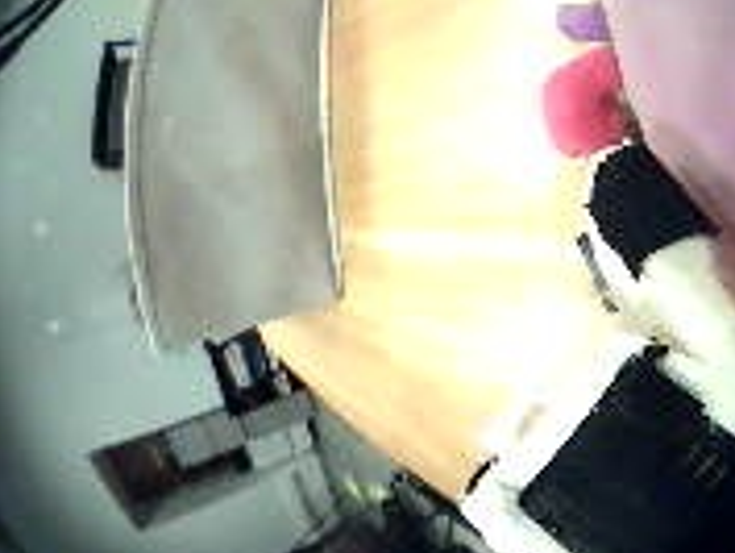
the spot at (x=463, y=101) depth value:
14.4cm
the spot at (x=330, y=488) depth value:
335.6cm
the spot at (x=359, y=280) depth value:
26.2cm
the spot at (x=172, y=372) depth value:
227.6cm
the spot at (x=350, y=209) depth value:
25.5cm
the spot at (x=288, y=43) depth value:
22.9cm
